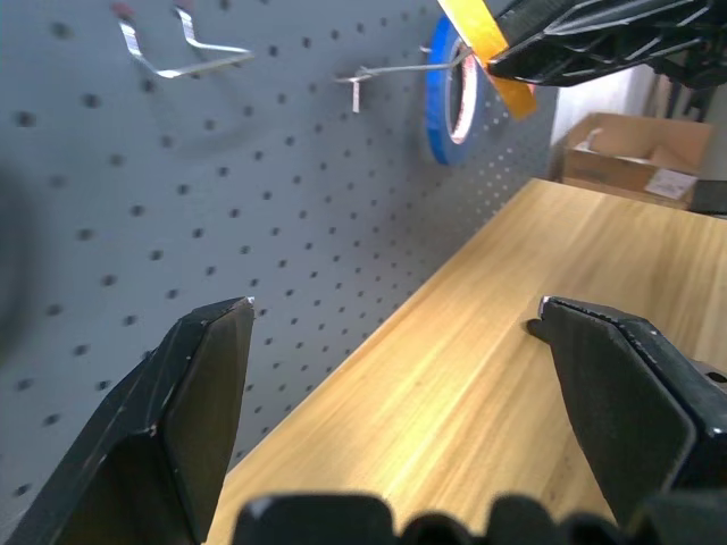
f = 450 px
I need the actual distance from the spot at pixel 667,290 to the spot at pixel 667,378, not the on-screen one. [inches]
About 17.2 in.

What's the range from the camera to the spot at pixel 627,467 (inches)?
About 2.9 in.

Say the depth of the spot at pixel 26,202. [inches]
About 6.6 in.

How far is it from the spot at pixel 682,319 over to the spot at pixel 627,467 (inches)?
About 15.8 in.

